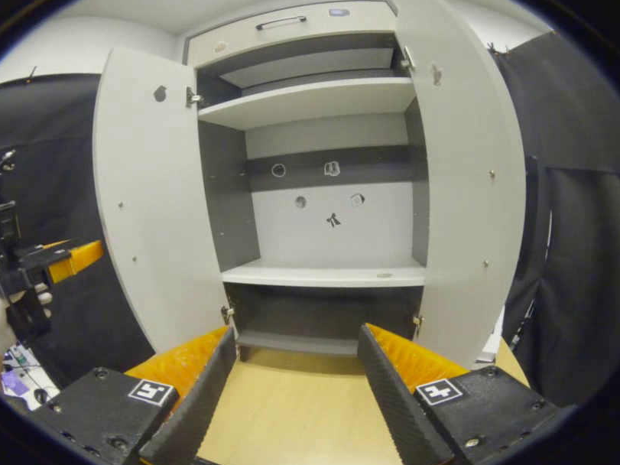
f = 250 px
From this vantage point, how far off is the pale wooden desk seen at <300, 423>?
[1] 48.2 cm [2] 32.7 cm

[1]

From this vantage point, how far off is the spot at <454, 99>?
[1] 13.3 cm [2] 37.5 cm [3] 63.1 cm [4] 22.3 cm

[4]

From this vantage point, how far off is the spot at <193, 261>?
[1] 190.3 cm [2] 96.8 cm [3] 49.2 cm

[3]

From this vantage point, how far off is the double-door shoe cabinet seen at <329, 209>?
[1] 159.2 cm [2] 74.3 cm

[2]

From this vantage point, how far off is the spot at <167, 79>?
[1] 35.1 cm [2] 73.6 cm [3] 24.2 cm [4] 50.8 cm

[1]

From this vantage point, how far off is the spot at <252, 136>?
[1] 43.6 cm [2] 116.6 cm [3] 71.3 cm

[3]

